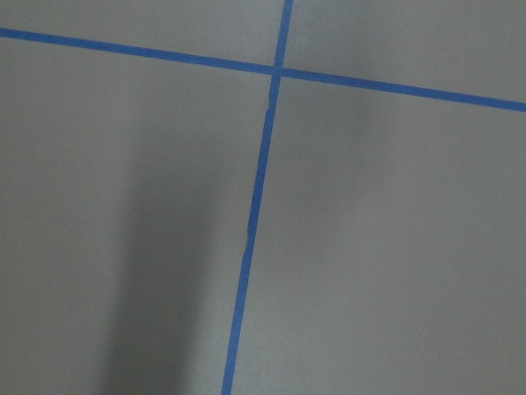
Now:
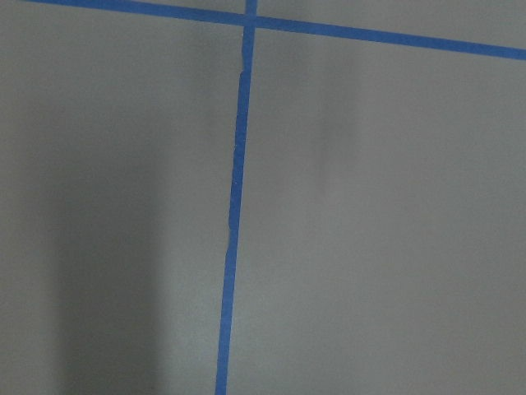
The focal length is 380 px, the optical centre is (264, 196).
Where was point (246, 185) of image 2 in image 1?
[264, 200]
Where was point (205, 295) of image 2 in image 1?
[223, 290]
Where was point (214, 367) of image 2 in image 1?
[225, 355]
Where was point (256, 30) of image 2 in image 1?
[282, 78]
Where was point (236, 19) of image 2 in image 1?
[266, 69]
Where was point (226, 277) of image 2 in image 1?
[241, 276]
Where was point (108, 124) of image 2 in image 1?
[161, 144]
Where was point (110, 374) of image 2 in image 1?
[137, 350]
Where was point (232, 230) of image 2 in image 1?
[249, 237]
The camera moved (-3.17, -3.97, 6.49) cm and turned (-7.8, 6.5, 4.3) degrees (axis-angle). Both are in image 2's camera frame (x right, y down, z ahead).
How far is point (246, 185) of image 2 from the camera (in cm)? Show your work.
In image 1: (264, 200)
Lens distortion: small
Corrected for the turn = (264, 200) rotated by (7.8, -6.5, -4.3) degrees = (219, 149)
Parallax in y = 149 - 185 = -36 px
Pixels from centre = 149 - 196 = -47 px
Depth = (focal length * move down - pixels from centre * move ahead) / parallax = (380 * (-3.97) - (-47) * 6.49) / (-36) = (-1508.6 - (-305.03)) / (-36) = -1203.57 / (-36) = 33.4 cm
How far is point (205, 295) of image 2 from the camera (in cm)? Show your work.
In image 1: (223, 290)
Lens distortion: small
Corrected for the turn = (223, 290) rotated by (7.8, -6.5, -4.3) degrees = (185, 242)
Parallax in y = 242 - 295 = -53 px
Pixels from centre = 242 - 196 = 46 px
Depth = (focal length * move down - pixels from centre * move ahead) / parallax = (380 * (-3.97) - 46 * 6.49) / (-53) = (-1508.6 - 298.54) / (-53) = -1807.14 / (-53) = 34.1 cm
